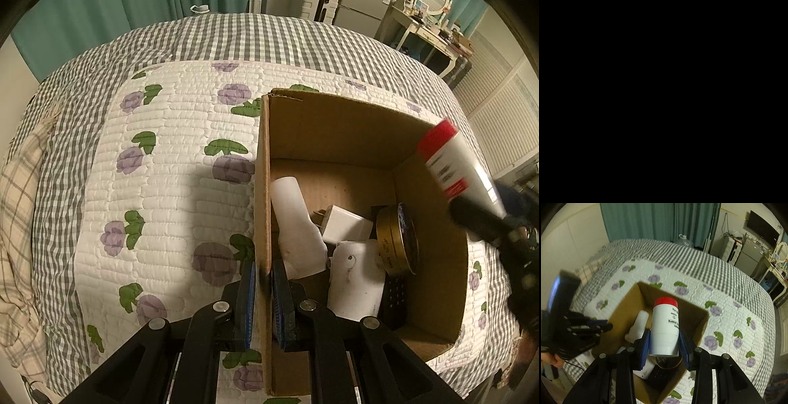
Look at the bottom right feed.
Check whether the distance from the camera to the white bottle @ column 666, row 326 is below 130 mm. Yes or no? yes
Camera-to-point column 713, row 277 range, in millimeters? 359
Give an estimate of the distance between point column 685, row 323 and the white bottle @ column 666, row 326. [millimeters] 163
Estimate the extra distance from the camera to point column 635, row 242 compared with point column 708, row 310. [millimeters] 266
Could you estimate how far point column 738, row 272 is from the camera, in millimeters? 373
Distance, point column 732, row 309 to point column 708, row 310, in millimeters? 106
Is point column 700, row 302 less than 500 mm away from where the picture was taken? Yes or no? yes
